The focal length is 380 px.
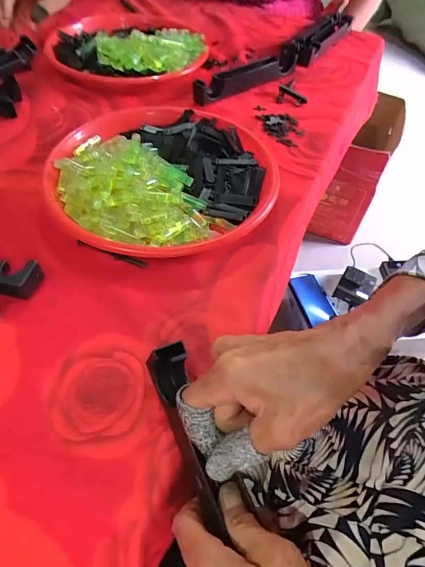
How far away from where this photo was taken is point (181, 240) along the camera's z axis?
0.377 meters

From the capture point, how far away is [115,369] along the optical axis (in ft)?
1.013

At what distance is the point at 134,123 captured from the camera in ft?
1.596

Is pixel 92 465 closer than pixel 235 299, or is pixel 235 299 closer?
pixel 92 465

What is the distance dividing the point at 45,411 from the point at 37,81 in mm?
481

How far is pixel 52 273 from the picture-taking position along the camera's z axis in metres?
0.353

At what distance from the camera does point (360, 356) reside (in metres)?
0.230

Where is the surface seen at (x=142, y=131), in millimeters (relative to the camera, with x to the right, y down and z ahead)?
(-89, -194, 492)

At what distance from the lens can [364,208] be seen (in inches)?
41.18

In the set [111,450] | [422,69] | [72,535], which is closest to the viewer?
[72,535]

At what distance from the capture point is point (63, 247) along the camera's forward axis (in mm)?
362

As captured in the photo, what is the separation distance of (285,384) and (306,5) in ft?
3.009

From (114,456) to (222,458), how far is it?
8.3 centimetres

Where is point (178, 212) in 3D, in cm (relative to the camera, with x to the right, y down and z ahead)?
(-3.4, -7.2, 39.1)

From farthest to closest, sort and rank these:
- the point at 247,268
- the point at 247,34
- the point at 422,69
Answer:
1. the point at 422,69
2. the point at 247,34
3. the point at 247,268

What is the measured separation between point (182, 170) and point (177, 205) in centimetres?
5.9

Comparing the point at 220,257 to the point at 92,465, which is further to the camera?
the point at 220,257

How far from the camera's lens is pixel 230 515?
0.788ft

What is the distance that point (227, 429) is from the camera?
251 millimetres

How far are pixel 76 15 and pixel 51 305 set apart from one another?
0.774 metres

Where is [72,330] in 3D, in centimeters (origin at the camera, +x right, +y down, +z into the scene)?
(-11.9, 3.9, 32.4)

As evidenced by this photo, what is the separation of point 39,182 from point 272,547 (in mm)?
395

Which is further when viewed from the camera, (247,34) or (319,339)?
(247,34)
